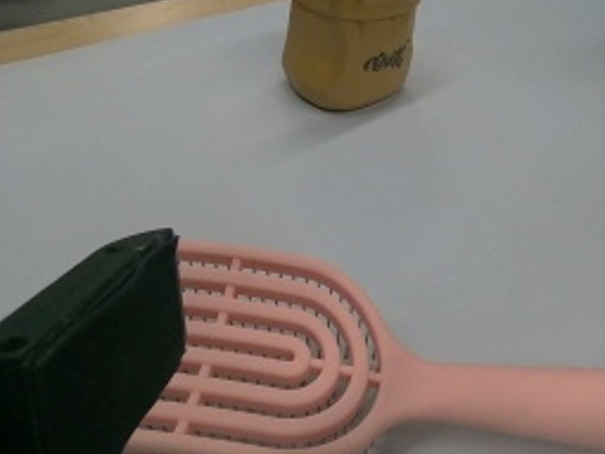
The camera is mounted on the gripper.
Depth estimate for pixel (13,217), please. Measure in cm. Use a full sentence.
The distance between the lens and pixel (13,217) is 25.7 centimeters.

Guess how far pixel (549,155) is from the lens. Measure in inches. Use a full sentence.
Pixel (549,155) appears at a camera distance of 11.9 inches.

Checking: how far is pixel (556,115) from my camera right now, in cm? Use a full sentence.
Pixel (556,115) appears at a camera distance of 33.6 centimeters.

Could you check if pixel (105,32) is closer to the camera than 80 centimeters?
yes

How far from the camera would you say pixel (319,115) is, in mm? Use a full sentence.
The camera is separated from pixel (319,115) by 327 millimeters.

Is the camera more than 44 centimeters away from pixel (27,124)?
no

